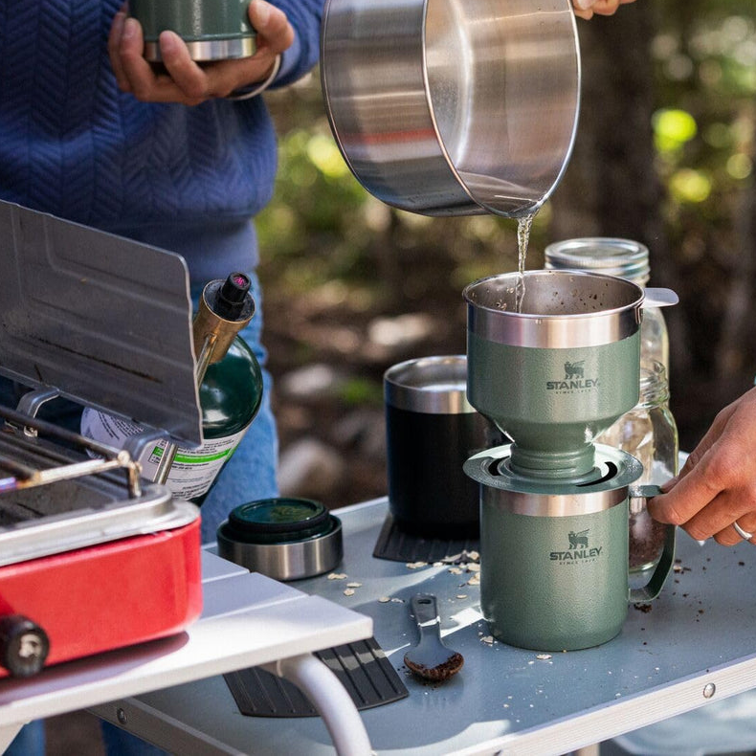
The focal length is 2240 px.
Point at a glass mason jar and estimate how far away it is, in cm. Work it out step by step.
Location: (653, 455)
Edge pixels: (644, 575), (650, 367)
Apparent span = √((650 − 644)² + (575 − 367)²) = 208 px
Physical span ≈ 13.6 cm
Distance from the camera = focal length × physical span / apparent span = 2240 × 13.6 / 208 = 146.5 cm
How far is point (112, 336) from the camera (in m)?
1.235
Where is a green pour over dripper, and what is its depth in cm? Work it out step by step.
Location: (555, 362)
Edge pixels: (535, 476), (571, 271)
Apparent span = √((571 − 535)² + (476 − 271)²) = 208 px
Physical span ≈ 11.9 cm
Distance from the camera = focal length × physical span / apparent span = 2240 × 11.9 / 208 = 128.2 cm
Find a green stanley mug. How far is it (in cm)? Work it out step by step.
Location: (560, 551)
Edge pixels: (557, 485), (568, 648)
Apparent span = √((568 − 557)² + (648 − 485)²) = 163 px
Physical span ≈ 9.4 cm
Distance from the camera = focal length × physical span / apparent span = 2240 × 9.4 / 163 = 129.2 cm
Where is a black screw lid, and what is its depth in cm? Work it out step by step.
Location: (278, 521)
Edge pixels: (227, 523), (332, 517)
Apparent span = √((332 − 227)² + (523 − 517)²) = 105 px
Physical span ≈ 6.6 cm
Distance from the camera = focal length × physical span / apparent span = 2240 × 6.6 / 105 = 140.8 cm
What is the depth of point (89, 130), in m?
1.535
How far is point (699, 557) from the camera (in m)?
1.459
